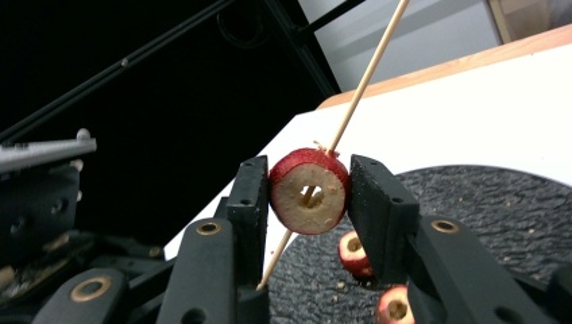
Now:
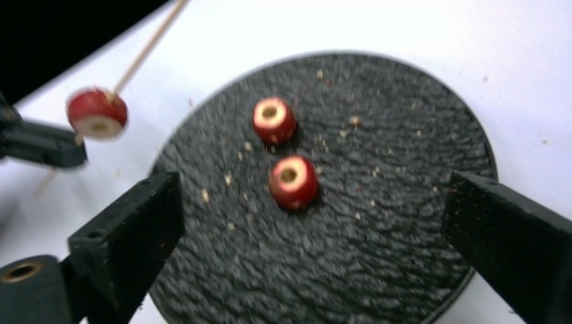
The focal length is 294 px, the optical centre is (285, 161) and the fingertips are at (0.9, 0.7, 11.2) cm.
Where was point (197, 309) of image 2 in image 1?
out of view
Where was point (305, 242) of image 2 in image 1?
out of view
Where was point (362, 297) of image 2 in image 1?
out of view
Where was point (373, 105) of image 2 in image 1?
[461, 214]
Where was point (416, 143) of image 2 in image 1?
[534, 243]
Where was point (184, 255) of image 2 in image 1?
out of view
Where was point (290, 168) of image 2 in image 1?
[397, 300]
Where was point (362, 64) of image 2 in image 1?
[431, 177]
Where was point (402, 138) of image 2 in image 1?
[513, 240]
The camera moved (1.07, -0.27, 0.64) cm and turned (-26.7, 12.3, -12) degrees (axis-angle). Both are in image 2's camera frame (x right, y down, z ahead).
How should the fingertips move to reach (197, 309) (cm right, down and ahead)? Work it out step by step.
Match in image 1: out of view, so can't triangulate
Estimated depth ≈ 14.4 cm
Right of the camera = (x - centre x) · depth / focal length = (197 - 285) · 14.4 / 294 = -4.3 cm
Down from the camera = (y - centre y) · depth / focal length = (309 - 161) · 14.4 / 294 = 7.2 cm
Offset = (right, down, depth) - fingertips = (-4.3, 7.2, 14.4) - (0.9, 0.7, 11.2) = (-5.2, 6.5, 3.2) cm
Would the fingertips close on that exact spot? no
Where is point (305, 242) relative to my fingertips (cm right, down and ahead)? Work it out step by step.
Match in image 1: out of view, so can't triangulate
Estimated depth ≈ 15.8 cm
Right of the camera = (x - centre x) · depth / focal length = (305 - 285) · 15.8 / 294 = 1.1 cm
Down from the camera = (y - centre y) · depth / focal length = (242 - 161) · 15.8 / 294 = 4.4 cm
Offset = (right, down, depth) - fingertips = (1.1, 4.4, 15.8) - (0.9, 0.7, 11.2) = (0.2, 3.7, 4.6) cm
Would the fingertips close on that exact spot? no
